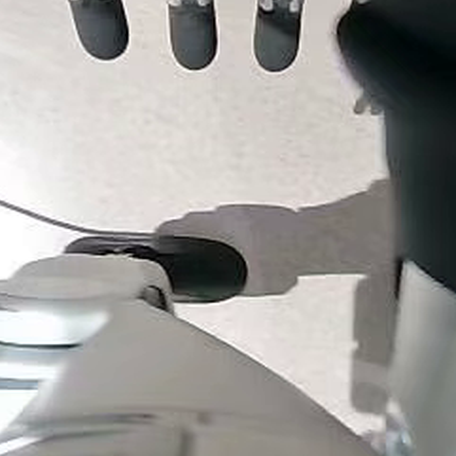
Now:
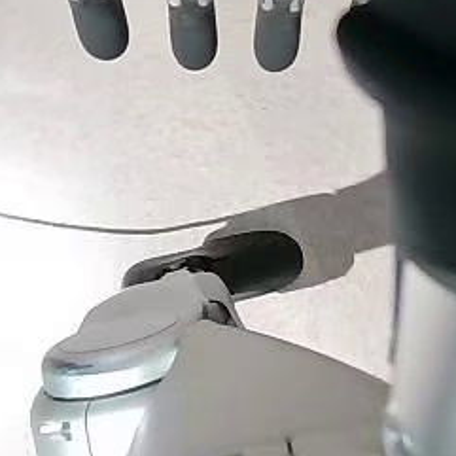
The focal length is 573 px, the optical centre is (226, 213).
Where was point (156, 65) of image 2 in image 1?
[140, 52]
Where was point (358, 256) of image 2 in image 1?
[303, 279]
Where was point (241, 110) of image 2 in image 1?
[216, 115]
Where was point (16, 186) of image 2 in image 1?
out of view
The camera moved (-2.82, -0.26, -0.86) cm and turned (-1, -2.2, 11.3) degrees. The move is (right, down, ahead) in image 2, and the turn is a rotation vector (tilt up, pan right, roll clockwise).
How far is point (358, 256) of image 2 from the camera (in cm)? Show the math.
Same point in image 1: (303, 279)
Lens distortion: small
Corrected for the turn = (303, 279) rotated by (1, 2.2, -11.3) degrees = (336, 251)
Disparity in x = 336 - 358 = -22 px
Pixels from centre = 336 - 226 = 110 px
Depth = (focal length × move right - pixels from centre × move ahead) / disparity = (573 × (-2.82) - 110 × (-0.86)) / (-22) = (-1615.86 - (-94.6)) / (-22) = -1521.26 / (-22) = 69.1 cm
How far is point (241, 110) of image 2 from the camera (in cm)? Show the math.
Same point in image 1: (216, 115)
Lens distortion: small
Corrected for the turn = (216, 115) rotated by (1, 2.2, -11.3) degrees = (218, 107)
Disparity in x = 218 - 241 = -23 px
Pixels from centre = 218 - 226 = -8 px
Depth = (focal length × move right - pixels from centre × move ahead) / disparity = (573 × (-2.82) - (-8) × (-0.86)) / (-23) = (-1615.86 - 6.88) / (-23) = -1622.74 / (-23) = 70.6 cm
